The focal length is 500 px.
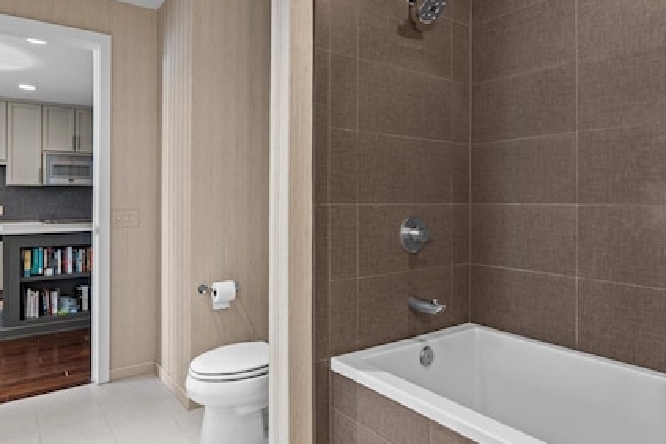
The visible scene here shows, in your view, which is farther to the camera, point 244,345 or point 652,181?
point 244,345

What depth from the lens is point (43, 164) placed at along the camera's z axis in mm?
6011

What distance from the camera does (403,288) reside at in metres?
2.17

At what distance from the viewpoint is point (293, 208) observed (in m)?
1.83

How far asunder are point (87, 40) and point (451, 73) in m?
2.13

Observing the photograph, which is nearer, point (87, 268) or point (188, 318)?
point (188, 318)

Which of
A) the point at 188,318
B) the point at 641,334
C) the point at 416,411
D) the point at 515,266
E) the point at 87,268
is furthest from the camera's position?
the point at 87,268

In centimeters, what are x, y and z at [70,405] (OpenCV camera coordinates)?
(-144, 99, 278)

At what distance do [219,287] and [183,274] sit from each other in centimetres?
23

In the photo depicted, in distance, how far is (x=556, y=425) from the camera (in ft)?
6.71

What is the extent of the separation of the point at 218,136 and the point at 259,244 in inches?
26.7

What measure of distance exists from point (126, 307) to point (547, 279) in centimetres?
241

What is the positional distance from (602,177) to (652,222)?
0.79 feet

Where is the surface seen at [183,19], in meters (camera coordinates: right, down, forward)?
(-0.85, -1.14, 2.75)

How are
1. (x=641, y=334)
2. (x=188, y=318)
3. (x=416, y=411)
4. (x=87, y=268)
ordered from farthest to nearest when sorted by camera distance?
1. (x=87, y=268)
2. (x=188, y=318)
3. (x=641, y=334)
4. (x=416, y=411)

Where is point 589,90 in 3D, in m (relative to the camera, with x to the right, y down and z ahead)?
(1.01, -0.52, 1.99)

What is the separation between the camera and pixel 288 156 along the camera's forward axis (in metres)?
1.80

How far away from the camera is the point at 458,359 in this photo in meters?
2.29

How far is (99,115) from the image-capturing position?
295 cm

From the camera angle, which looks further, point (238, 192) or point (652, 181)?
point (238, 192)

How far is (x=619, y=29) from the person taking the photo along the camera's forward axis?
1.89 meters

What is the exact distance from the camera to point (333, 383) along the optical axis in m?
1.95

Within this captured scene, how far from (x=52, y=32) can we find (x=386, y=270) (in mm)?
2345
